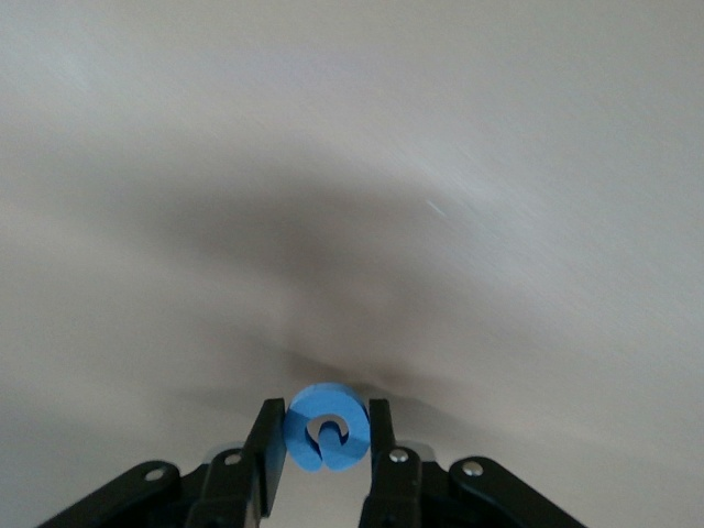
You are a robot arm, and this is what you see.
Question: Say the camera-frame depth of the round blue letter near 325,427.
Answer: Approx. 14.4 centimeters.

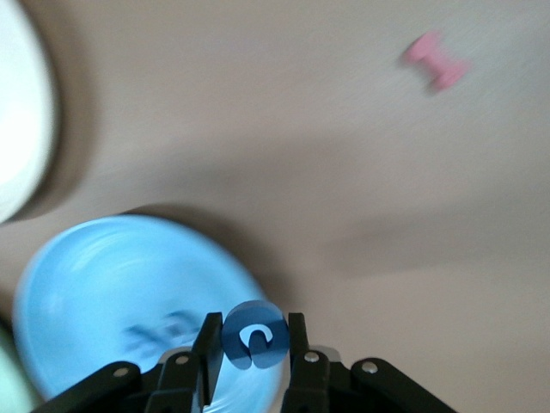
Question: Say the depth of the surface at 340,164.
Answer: Approx. 20.9 centimeters.

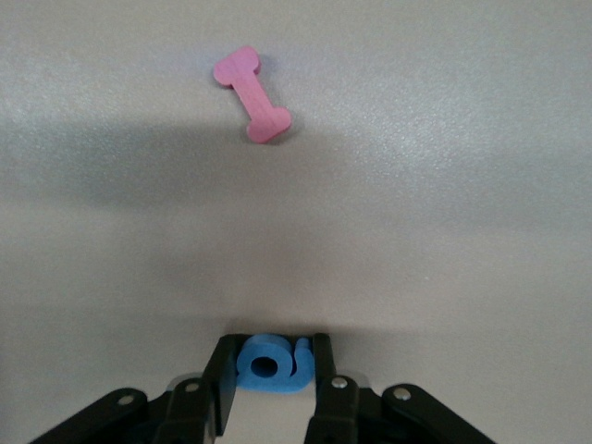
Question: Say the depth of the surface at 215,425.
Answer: Approx. 12.1 centimeters.

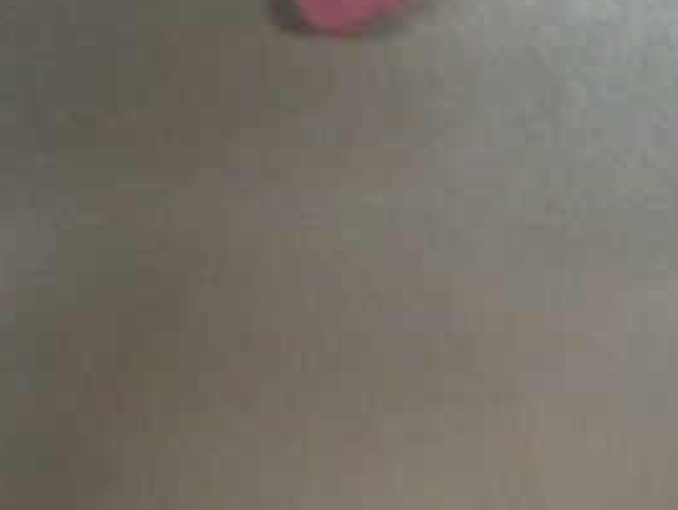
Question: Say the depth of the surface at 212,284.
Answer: Approx. 13.4 centimeters.

